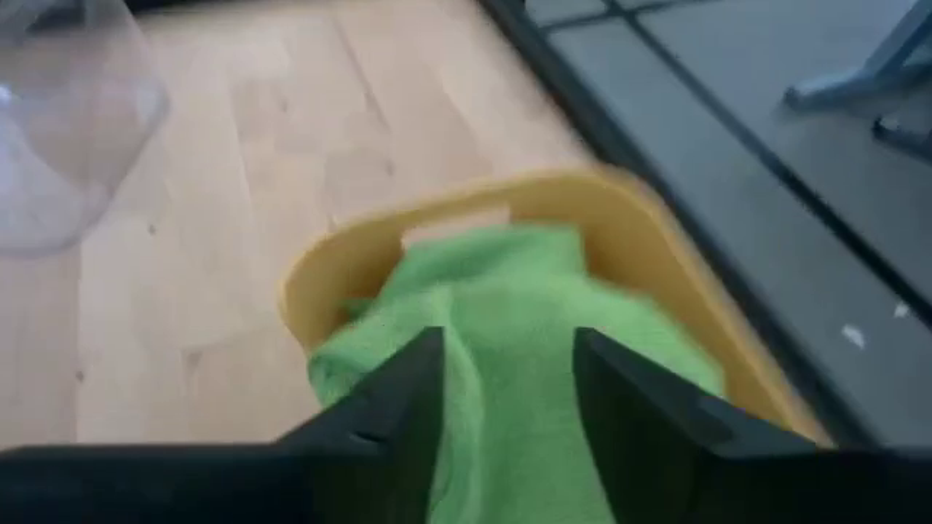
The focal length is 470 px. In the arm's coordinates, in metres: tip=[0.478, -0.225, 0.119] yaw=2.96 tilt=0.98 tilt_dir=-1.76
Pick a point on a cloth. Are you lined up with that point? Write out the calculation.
Cloth: at (492, 283)
Where the gripper would land if it went straight down: (506, 390)
Gap right in the image ≈ -0.003 m
Gap up in the image ≈ 0.033 m
Image right, in the arm's axes = (cos(yaw), sin(yaw)) = (cos(2.96), sin(2.96)) = (-0.984, 0.181)
Image up, in the arm's axes = (-sin(yaw), cos(yaw)) = (-0.181, -0.984)
Move = gap right * image right + gap up * image up = -0.003 * (-0.984, 0.181) + 0.033 * (-0.181, -0.984) = (-0.003, -0.033) m
Goal = tip + move = (0.478, -0.225) + (-0.003, -0.033) = (0.475, -0.258) m
Length of the move = sqrt((-0.003)^2 + (-0.033)^2) = 0.033 m
Lined up (within 0.02 m)? 0.033 >= 0.02, so no
